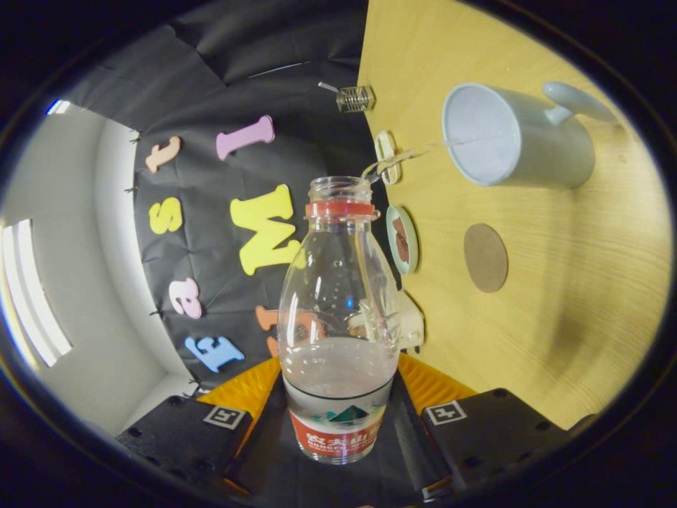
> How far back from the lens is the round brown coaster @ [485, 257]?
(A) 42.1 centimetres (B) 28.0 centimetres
B
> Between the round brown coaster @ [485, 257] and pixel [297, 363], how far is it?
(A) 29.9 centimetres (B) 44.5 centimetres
A
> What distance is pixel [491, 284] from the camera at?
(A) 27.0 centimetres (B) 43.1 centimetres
A
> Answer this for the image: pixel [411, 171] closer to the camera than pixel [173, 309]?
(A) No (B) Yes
B
